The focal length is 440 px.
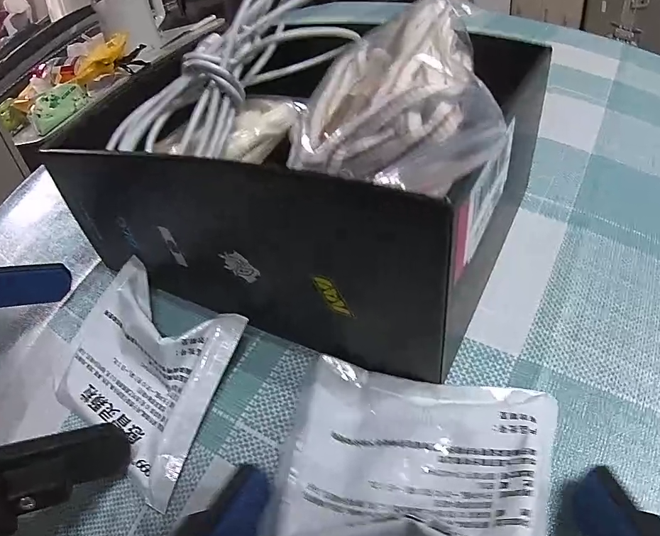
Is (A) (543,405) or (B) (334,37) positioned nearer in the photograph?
(A) (543,405)

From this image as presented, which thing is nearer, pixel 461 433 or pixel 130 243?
pixel 461 433

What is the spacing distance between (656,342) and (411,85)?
0.403 feet

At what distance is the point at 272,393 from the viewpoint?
139 mm

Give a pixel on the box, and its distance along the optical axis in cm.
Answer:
[298, 263], 11.5 cm

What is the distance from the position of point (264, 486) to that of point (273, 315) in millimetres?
56

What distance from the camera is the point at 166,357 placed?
0.144 meters

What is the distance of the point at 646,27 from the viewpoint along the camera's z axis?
46.39 inches

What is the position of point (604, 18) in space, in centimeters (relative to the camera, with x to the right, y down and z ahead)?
(97.5, -106.9, 127.7)

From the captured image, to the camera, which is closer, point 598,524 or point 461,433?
point 598,524

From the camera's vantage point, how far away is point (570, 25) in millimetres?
1400

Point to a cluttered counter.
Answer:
[71,79]

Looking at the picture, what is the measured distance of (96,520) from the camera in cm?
11.8

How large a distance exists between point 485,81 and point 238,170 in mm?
123

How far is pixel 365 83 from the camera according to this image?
0.128 metres

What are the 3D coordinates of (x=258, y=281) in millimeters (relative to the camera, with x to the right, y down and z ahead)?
(-22, 4, 132)

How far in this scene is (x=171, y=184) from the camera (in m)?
0.119

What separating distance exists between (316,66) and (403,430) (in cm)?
17.6

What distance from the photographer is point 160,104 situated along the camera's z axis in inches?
6.23
